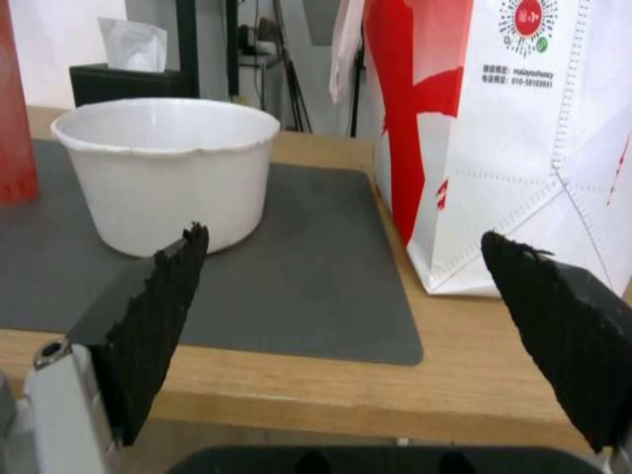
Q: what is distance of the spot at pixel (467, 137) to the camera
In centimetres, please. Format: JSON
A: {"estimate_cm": 27.2}
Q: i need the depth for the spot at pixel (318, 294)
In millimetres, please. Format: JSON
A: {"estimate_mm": 313}
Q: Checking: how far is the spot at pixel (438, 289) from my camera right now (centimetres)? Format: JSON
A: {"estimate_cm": 31.6}
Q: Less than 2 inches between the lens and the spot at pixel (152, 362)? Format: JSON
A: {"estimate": false}
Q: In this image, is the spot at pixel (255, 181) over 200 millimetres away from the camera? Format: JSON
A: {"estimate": true}
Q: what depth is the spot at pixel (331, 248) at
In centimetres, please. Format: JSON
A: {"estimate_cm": 38.3}
